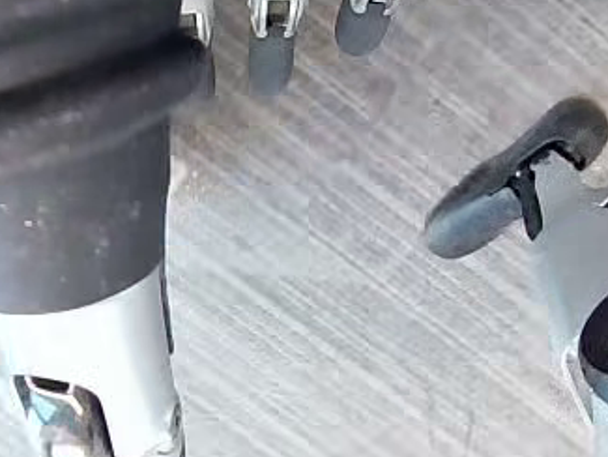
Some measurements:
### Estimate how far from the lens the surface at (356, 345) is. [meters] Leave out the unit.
0.70

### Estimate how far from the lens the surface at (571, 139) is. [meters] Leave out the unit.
0.53

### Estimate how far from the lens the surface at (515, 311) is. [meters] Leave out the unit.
0.68

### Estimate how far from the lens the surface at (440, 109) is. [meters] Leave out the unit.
0.63

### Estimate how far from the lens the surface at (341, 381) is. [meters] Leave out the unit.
0.71

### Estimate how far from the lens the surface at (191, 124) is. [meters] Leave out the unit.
0.64

